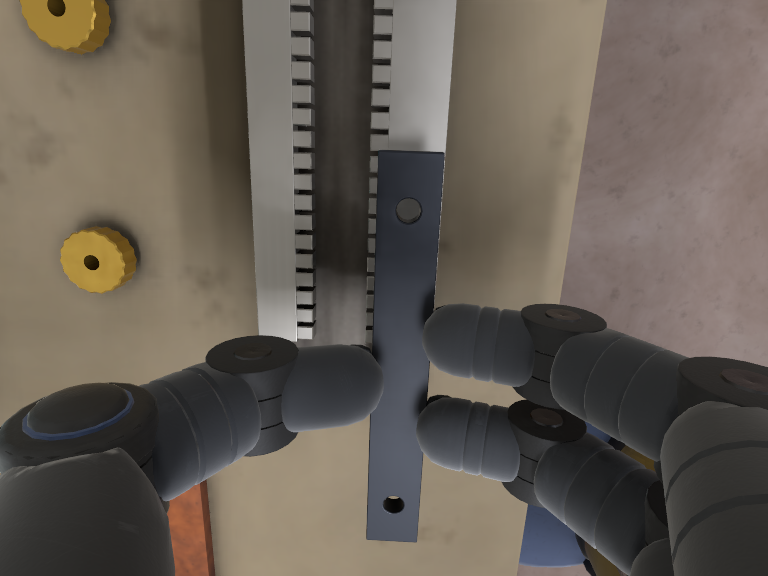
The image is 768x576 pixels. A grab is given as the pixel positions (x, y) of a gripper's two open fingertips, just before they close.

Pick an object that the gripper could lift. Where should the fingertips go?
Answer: [[81, 202], [135, 306]]

